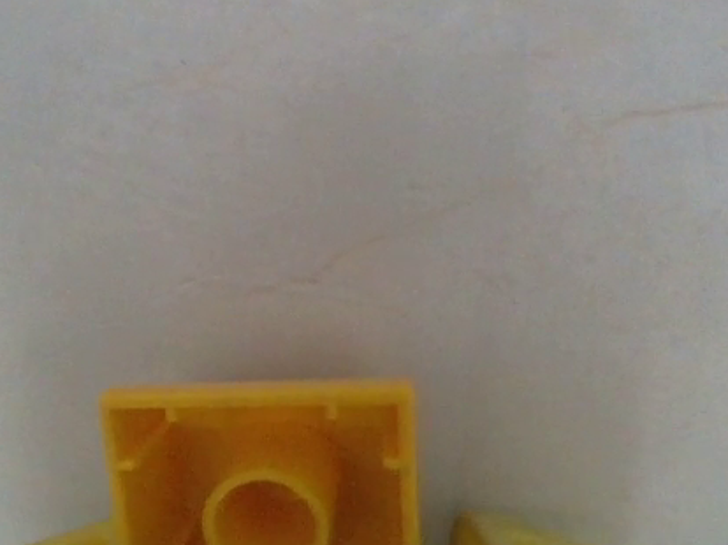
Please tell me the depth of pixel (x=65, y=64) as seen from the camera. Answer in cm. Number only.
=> 8.3
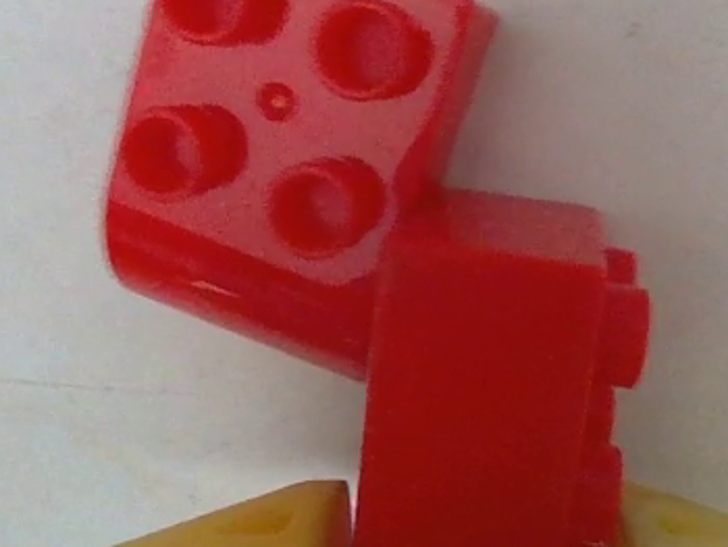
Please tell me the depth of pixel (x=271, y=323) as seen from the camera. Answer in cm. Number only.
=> 8.7
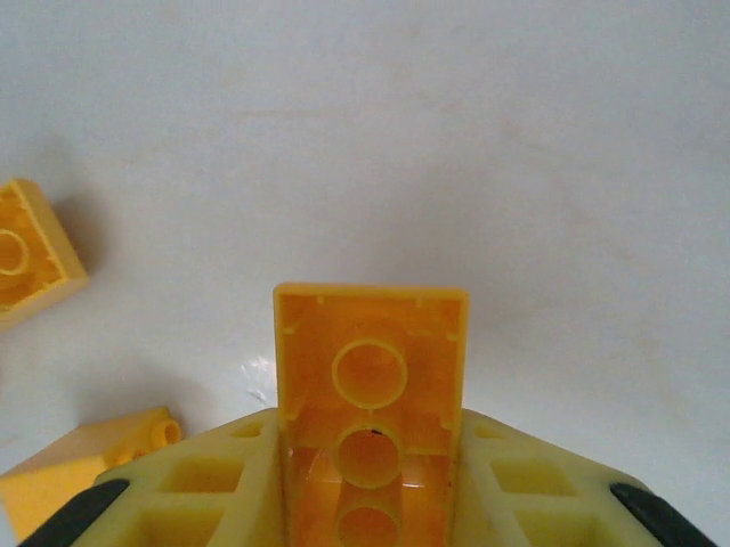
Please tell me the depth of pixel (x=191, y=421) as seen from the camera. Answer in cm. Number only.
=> 14.9
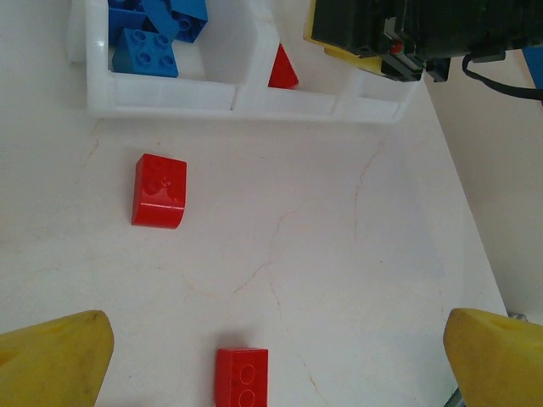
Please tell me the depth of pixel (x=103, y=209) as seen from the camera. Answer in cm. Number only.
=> 22.2
